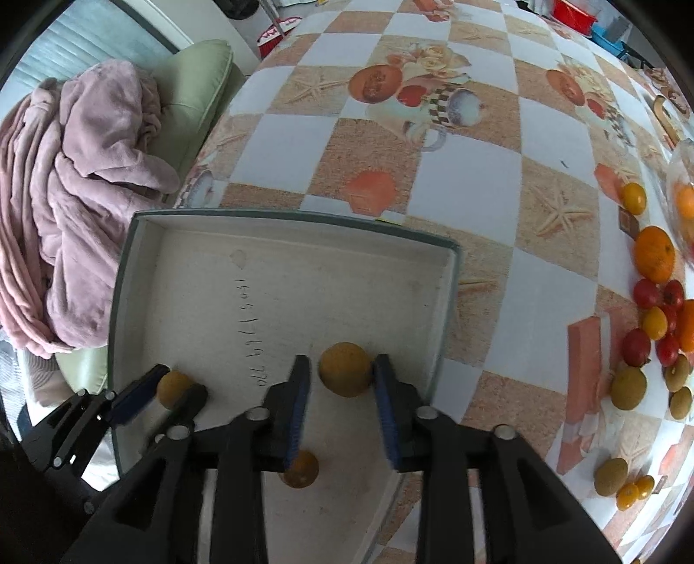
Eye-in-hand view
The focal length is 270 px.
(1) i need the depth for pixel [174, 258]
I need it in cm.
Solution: 16.6 centimeters
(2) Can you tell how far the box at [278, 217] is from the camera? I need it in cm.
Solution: 11.6 centimeters
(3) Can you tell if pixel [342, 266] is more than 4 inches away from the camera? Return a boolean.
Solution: True
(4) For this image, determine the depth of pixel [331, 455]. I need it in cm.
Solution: 12.7 centimeters
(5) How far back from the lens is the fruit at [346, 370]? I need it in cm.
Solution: 11.0 centimeters
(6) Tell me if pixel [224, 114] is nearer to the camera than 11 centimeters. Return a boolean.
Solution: False
